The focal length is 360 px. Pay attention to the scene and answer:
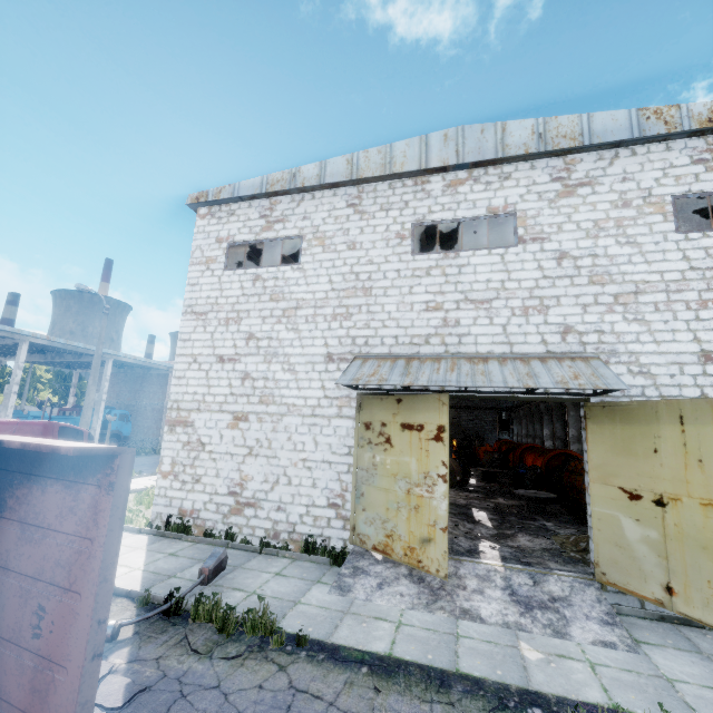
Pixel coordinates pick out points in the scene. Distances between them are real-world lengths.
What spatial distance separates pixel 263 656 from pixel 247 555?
4.25m

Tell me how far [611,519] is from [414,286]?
7.14 metres

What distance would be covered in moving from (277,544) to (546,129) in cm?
1333

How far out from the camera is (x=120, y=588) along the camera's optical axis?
688cm

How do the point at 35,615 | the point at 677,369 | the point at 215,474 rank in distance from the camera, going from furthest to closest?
the point at 215,474
the point at 677,369
the point at 35,615

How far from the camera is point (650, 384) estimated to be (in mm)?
8203

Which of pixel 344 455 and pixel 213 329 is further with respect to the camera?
pixel 213 329

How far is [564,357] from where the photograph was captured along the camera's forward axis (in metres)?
8.70

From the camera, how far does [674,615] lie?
6.95 m

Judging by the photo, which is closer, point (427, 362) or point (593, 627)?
point (593, 627)

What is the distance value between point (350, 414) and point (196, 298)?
22.6ft

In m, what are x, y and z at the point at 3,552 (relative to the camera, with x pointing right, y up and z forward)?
(-3.46, -1.92, 3.49)

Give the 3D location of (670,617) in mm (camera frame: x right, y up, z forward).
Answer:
(6106, -5087, 6941)

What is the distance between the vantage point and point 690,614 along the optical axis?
247 inches

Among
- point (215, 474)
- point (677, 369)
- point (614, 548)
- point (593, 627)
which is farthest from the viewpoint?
point (215, 474)

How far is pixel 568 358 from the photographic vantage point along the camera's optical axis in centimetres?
861

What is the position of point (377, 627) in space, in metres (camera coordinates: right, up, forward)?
(0.36, -4.75, 6.24)

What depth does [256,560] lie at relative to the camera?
892 centimetres

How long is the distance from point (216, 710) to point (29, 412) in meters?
30.3

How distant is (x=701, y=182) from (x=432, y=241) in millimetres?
8363

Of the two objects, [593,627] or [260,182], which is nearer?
[593,627]

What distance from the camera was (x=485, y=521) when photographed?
12.6 m

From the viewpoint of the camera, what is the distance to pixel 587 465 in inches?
326
